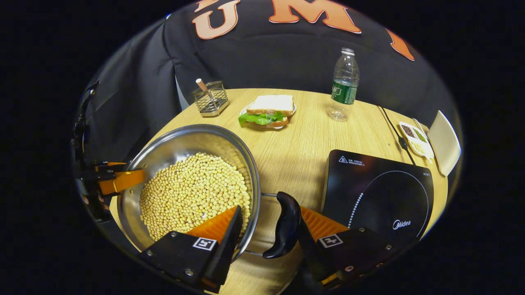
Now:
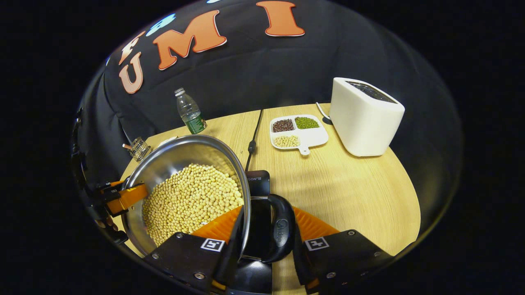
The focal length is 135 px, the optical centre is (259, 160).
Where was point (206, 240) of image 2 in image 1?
on the gripper
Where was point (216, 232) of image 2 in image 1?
on the gripper
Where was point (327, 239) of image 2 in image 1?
on the gripper
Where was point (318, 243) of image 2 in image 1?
on the gripper
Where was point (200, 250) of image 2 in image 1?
on the gripper
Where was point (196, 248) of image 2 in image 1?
on the gripper
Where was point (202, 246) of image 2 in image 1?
on the gripper
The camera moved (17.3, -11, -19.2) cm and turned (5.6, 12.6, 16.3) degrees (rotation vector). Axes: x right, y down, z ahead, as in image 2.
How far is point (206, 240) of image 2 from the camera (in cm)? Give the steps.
Same point in image 1: it moves with the camera, so can't triangulate
Depth by eye ~ 6.9 cm
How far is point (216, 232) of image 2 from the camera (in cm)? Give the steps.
Same point in image 1: it moves with the camera, so can't triangulate
Depth by eye ~ 8.7 cm
